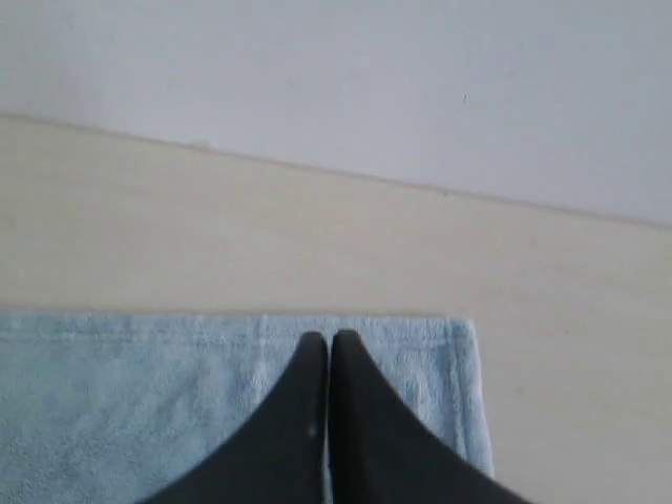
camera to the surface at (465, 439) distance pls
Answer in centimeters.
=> Maybe 34.1 cm.
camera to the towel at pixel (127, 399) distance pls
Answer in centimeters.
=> Maybe 34.6 cm.
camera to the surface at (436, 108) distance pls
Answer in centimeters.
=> Maybe 36.9 cm.
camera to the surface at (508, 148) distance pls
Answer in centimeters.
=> Maybe 39.0 cm.
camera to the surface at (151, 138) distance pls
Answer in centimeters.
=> Maybe 46.4 cm.
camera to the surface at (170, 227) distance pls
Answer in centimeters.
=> Maybe 41.8 cm.
